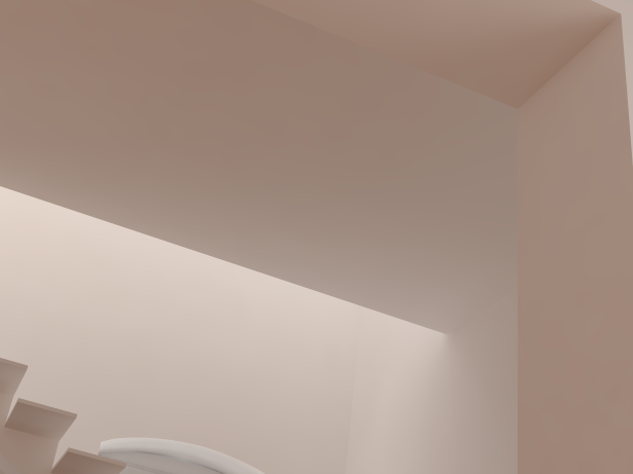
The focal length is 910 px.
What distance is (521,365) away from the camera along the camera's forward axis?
2.69m

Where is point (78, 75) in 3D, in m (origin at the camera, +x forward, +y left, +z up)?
(3.91, 1.03, 0.70)

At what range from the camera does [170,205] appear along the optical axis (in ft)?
15.3

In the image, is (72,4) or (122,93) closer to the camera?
(72,4)

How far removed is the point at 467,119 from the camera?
12.8 feet

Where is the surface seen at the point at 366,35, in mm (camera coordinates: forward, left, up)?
(3006, -160, 651)

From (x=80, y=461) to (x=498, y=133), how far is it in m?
2.53

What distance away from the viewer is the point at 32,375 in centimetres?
554

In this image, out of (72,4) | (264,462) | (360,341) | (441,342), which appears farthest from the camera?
(360,341)

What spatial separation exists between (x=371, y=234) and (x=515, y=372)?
40.2 inches

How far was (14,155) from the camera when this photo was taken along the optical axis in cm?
446

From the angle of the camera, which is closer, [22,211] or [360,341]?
[22,211]

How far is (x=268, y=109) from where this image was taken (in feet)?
13.0

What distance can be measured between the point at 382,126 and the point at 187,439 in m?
2.77

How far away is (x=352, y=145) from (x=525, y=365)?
5.60 feet

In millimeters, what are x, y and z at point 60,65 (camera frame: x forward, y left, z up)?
(3862, 1097, 738)

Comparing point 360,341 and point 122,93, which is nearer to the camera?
point 122,93

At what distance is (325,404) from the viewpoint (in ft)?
20.9

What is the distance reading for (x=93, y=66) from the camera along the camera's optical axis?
12.6ft

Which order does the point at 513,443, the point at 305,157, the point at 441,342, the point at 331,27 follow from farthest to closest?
1. the point at 441,342
2. the point at 513,443
3. the point at 305,157
4. the point at 331,27

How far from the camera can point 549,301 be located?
267 centimetres

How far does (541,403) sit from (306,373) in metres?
3.97

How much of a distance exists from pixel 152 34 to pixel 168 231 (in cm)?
148
